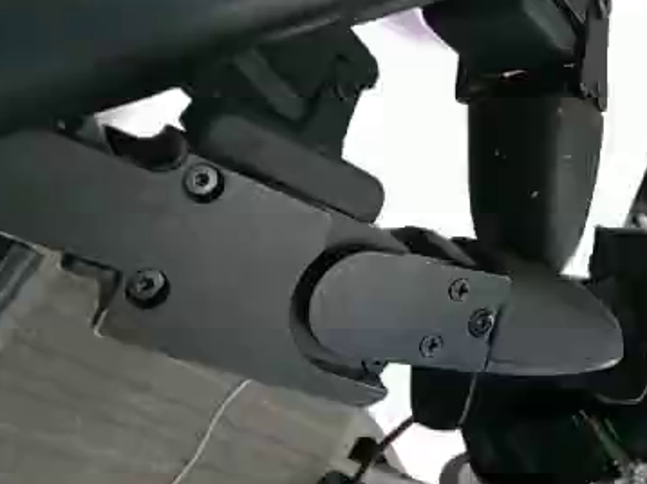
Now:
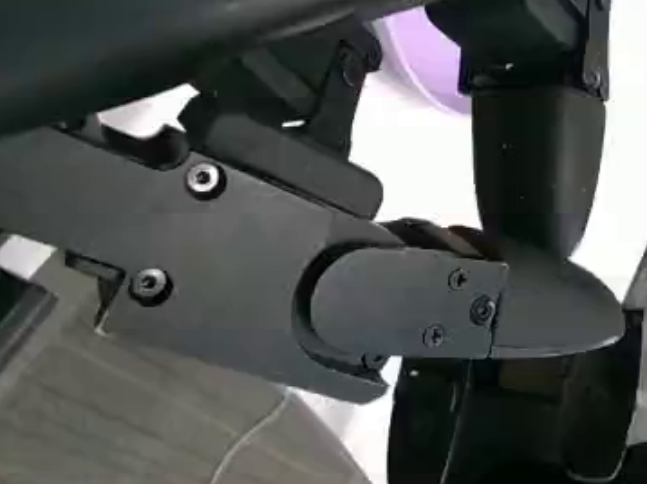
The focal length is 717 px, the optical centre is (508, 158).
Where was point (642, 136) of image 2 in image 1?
[636, 78]
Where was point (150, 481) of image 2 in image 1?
[145, 434]
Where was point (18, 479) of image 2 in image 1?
[13, 436]
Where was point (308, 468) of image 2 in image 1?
[300, 418]
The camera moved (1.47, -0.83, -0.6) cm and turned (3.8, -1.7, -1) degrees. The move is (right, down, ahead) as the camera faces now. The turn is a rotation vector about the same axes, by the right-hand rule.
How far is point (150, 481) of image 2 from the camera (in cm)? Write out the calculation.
Match in image 1: (145, 434)
Lens distortion: too large to triangulate
Depth ≈ 121.9 cm
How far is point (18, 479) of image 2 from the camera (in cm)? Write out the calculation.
Match in image 1: (13, 436)
Lens distortion: too large to triangulate
Depth ≈ 101.3 cm
